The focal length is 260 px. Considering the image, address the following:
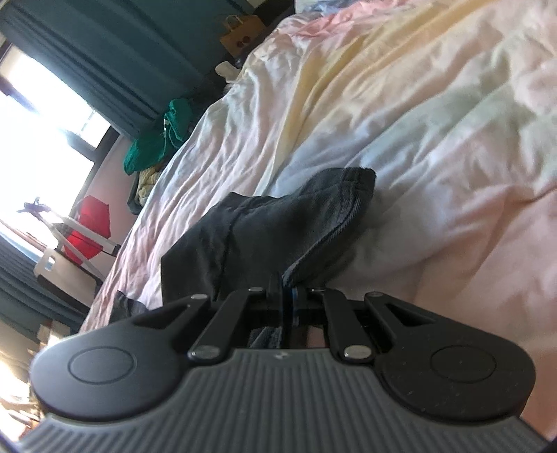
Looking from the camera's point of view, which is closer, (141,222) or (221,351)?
(221,351)

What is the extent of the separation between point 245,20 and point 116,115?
97.8cm

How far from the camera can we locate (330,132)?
26.6cm

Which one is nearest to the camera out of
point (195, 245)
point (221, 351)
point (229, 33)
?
point (221, 351)

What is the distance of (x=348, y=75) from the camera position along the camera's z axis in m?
0.297

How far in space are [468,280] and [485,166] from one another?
79mm

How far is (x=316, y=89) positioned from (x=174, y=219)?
0.294 meters

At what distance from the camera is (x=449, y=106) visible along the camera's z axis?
0.177 metres

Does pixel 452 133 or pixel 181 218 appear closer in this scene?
pixel 452 133

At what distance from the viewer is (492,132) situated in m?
0.138

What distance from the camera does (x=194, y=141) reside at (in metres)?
0.521

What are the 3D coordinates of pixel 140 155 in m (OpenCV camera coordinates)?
(-0.830, -0.368, 1.306)

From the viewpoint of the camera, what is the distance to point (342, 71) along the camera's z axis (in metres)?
0.306

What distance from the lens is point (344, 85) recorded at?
29.6cm

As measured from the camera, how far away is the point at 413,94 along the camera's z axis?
21.3 centimetres

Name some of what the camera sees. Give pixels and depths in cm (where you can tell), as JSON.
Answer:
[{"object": "pale bedsheet", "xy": [400, 115], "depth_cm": 21.9}, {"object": "bed", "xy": [417, 122], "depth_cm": 19.6}, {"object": "garment", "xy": [278, 223]}]

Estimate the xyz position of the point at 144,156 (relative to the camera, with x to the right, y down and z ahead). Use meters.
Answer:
(-0.805, -0.361, 1.312)

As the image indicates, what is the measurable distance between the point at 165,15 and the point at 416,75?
70.32 inches
